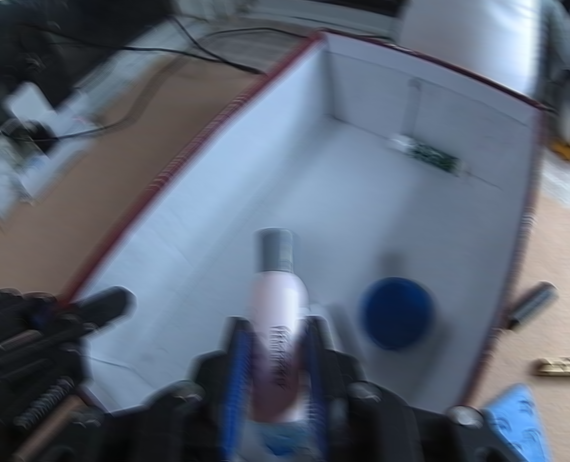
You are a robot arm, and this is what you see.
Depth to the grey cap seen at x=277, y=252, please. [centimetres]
around 12.5 cm
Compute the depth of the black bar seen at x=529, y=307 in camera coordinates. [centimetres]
around 19.8 cm
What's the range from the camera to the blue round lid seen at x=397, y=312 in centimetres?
around 21.3 cm
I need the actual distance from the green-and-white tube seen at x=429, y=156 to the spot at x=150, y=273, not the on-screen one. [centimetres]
around 25.1 cm
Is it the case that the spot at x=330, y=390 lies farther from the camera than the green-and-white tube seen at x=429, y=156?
no
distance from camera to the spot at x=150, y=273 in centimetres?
around 20.6 cm
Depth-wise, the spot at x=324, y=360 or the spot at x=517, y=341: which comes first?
the spot at x=324, y=360
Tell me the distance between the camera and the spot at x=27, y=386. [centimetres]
around 9.0 cm
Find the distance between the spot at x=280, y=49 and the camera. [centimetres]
around 42.6 cm
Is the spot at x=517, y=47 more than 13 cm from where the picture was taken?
yes
